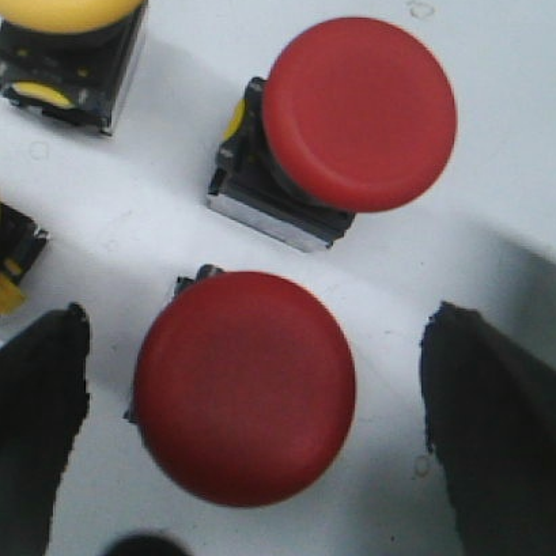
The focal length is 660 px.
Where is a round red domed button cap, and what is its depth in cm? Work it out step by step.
Location: (246, 385)
Edge pixels: (244, 272), (244, 505)
Span in the image = 505 - 272 = 233 px
True span ≈ 3.8 cm
Depth = focal length · true span / span in the image = 660 · 3.8 / 233 = 10.8 cm
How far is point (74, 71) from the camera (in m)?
0.153
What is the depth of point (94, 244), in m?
0.185
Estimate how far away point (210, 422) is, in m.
0.111
